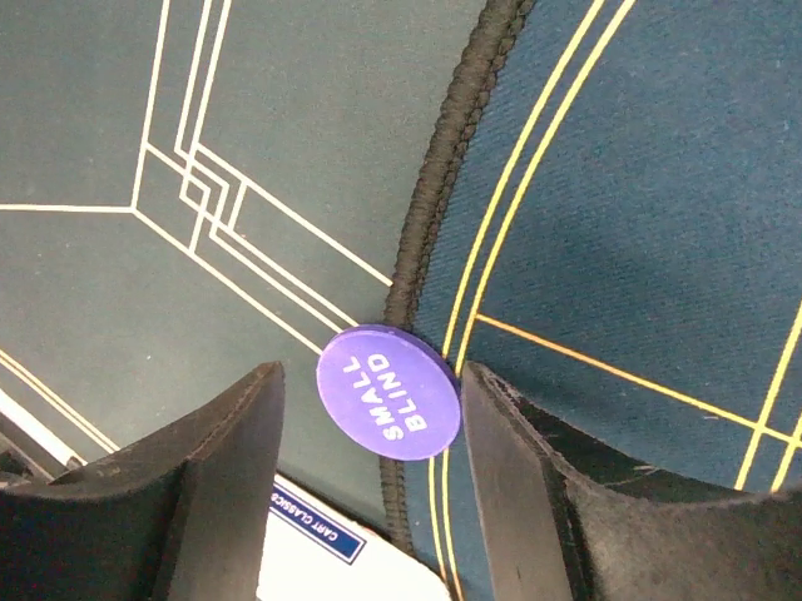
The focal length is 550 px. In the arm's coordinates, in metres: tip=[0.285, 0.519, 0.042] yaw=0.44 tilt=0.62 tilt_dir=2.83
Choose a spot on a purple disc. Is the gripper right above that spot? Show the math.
Purple disc: pixel (384, 376)
Where the gripper would land: (393, 379)
Gap right in the image ≈ -0.003 m
Gap up in the image ≈ 0.000 m
Image right, in the arm's axes = (cos(yaw), sin(yaw)) = (cos(0.44), sin(0.44)) = (0.905, 0.426)
Image up, in the arm's axes = (-sin(yaw), cos(yaw)) = (-0.426, 0.905)
Move = gap right × image right + gap up × image up = -0.003 × (0.905, 0.426) + 0.000 × (-0.426, 0.905) = (-0.003, -0.001) m
Goal = tip + move = (0.285, 0.519) + (-0.003, -0.001) = (0.282, 0.518) m
Distance to move = √((-0.003)² + (-0.001)²) = 0.003 m
Lined up (within 0.02 m)? 0.003 < 0.02, so yes
